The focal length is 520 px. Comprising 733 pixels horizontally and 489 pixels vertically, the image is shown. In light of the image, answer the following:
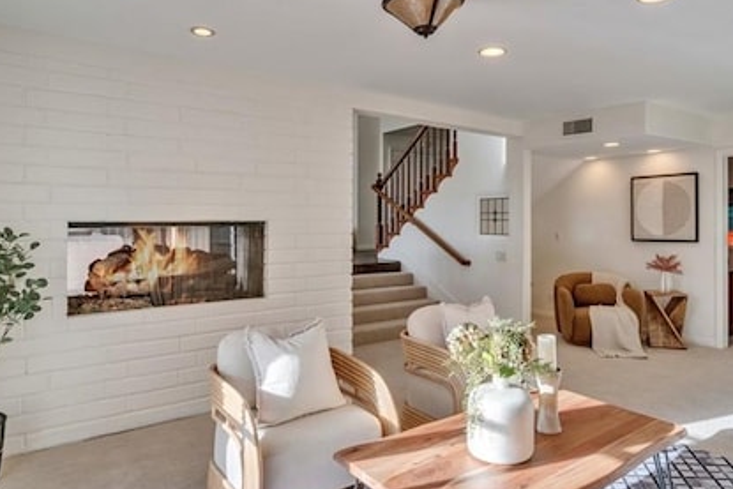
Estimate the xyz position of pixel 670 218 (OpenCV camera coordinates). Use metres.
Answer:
(3.52, -0.30, 5.57)

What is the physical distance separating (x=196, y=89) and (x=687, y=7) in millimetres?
3152

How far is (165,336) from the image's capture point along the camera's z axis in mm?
3761

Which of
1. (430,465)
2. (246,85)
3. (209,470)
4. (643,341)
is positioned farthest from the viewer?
(643,341)

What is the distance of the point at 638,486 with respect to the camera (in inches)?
101

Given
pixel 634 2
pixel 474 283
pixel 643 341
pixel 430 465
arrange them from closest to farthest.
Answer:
pixel 430 465 → pixel 634 2 → pixel 643 341 → pixel 474 283

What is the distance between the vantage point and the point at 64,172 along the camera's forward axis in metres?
3.40

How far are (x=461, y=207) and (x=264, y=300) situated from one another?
3.66 metres

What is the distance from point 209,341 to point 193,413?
19.5 inches

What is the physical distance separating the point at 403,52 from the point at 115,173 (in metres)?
2.02

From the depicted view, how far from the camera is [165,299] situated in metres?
3.84

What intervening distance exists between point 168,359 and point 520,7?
316 centimetres

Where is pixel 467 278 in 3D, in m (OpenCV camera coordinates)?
(1.36, 0.44, 6.76)

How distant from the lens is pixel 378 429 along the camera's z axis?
256 cm

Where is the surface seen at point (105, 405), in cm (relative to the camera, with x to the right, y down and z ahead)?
(-162, 100, 356)

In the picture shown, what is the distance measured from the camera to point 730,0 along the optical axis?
2288mm

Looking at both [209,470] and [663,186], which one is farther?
[663,186]

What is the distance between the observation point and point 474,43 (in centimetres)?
309

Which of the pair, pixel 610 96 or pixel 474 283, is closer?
pixel 610 96

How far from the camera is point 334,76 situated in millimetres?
4004

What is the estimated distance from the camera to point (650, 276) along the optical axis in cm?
584

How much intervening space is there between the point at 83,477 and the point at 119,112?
2155 millimetres
